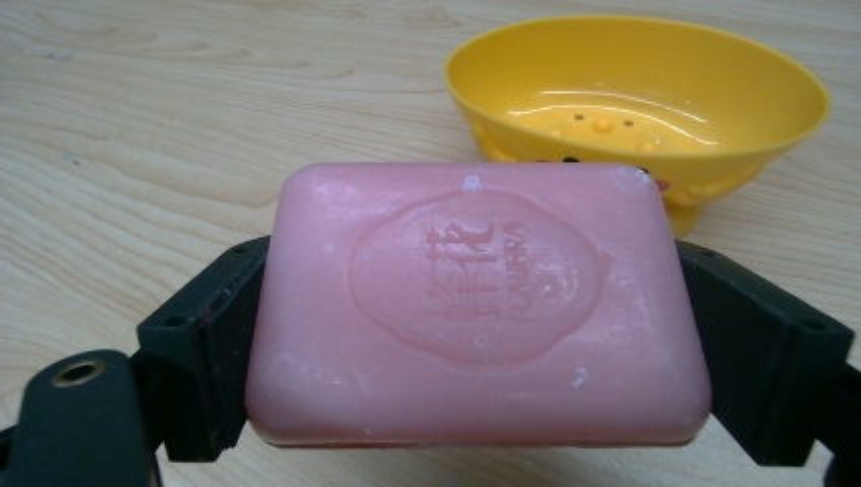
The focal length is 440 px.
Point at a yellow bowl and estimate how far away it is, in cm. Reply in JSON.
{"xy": [663, 96], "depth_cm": 18.1}
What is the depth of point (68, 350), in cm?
18.6
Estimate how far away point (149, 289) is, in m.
0.198
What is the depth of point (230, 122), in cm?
25.5
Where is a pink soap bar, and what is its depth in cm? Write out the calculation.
Position in the image: (476, 319)
Endpoints: (260, 304), (689, 304)
Apparent size = 689 - 260 = 429 px
Actual size: about 7.2 cm
Depth = focal length * actual size / apparent size = 440 * 7.2 / 429 = 7.4 cm
